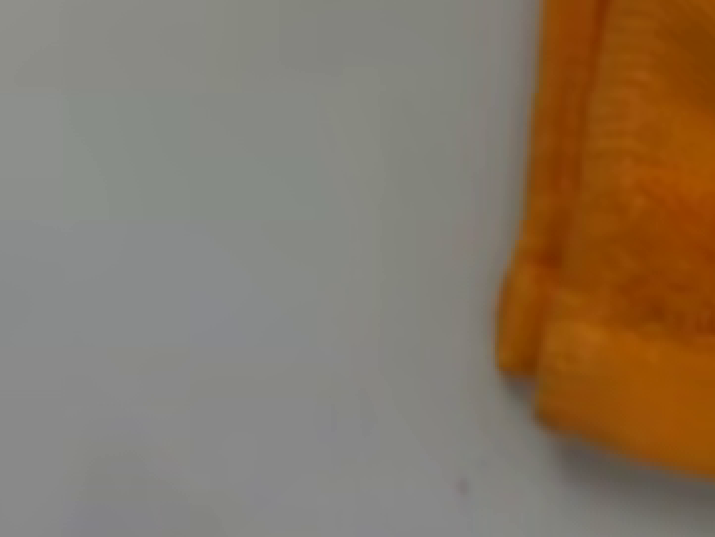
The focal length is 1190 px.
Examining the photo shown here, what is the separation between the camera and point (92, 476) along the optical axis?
0.600ft

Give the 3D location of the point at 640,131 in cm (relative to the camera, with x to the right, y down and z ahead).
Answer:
(3.7, -1.8, 15.6)

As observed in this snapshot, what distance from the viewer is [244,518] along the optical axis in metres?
0.18

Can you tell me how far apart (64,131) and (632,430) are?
89 millimetres

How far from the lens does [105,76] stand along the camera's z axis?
0.17 metres

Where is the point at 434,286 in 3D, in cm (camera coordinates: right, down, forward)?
(1.1, 0.3, 17.4)

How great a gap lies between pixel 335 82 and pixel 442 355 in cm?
4.3

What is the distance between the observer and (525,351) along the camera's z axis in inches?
6.64

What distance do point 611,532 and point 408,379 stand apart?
0.04 meters

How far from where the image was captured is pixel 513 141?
16.8 centimetres

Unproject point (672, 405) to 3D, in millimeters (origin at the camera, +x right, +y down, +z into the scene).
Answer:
(42, 18, 164)

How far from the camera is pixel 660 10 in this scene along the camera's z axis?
15.2cm

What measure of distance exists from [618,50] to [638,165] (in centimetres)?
1.5

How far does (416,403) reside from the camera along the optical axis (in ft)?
0.59

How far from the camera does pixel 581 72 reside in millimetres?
159

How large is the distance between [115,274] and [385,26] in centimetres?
5.3

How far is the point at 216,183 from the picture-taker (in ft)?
0.56

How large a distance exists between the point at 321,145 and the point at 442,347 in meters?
0.04
